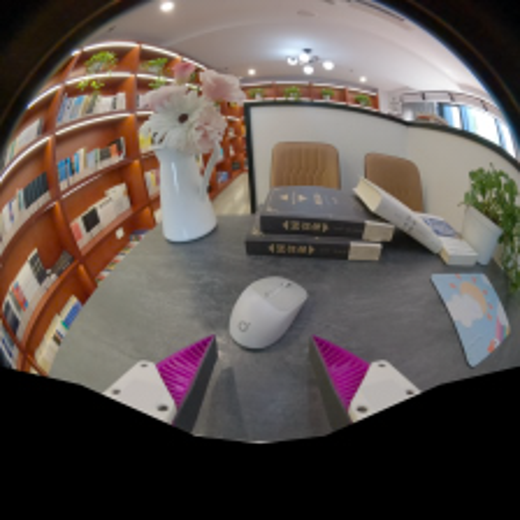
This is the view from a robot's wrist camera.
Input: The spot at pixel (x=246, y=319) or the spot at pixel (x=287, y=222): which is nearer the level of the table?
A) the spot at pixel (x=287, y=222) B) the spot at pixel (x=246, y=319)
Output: B)
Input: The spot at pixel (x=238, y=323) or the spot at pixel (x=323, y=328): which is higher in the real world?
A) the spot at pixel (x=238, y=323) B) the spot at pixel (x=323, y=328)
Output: A)
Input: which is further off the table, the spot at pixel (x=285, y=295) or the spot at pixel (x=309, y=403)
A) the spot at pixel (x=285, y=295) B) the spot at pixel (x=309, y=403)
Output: A)
